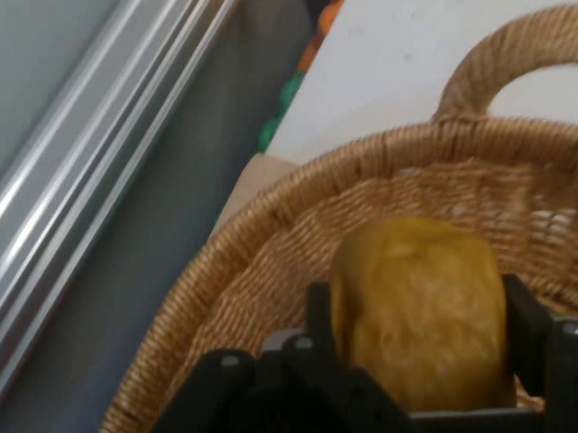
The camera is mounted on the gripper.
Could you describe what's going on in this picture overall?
A black gripper has a yellow-brown, rounded object between its fingers, over a tan woven basket with a looped handle. The basket sits beside a grey area with shiny metallic rails on the left, and there is a pale surface behind it. A few green and orange bits show near the top.
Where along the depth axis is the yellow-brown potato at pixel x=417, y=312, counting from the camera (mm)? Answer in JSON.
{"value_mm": 154}
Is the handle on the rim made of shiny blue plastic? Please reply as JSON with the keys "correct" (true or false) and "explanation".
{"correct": false, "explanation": "The handle is tan and looks woven or wrapped, not shiny blue plastic."}
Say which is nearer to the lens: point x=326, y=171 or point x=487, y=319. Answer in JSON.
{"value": "point x=487, y=319"}
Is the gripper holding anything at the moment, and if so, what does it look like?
Yes, it seems to have a rounded, yellow-brown object between its black fingers.
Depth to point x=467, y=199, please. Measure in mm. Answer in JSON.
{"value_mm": 298}
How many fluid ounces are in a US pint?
16 fluid ounces
